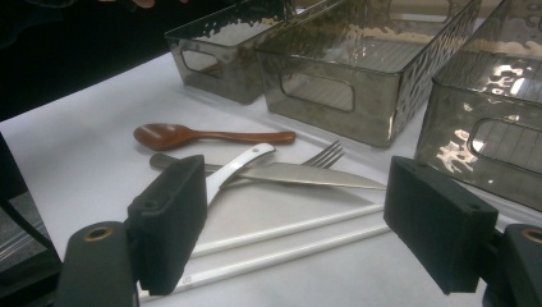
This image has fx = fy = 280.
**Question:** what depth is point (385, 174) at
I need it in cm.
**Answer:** 23.4 cm

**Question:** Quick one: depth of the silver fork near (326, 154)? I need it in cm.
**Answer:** 24.8 cm

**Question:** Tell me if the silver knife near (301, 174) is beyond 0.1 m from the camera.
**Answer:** yes

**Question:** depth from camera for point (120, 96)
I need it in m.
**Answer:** 0.437 m

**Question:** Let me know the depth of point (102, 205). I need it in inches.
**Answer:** 10.2 in

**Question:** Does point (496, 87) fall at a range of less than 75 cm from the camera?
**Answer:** yes

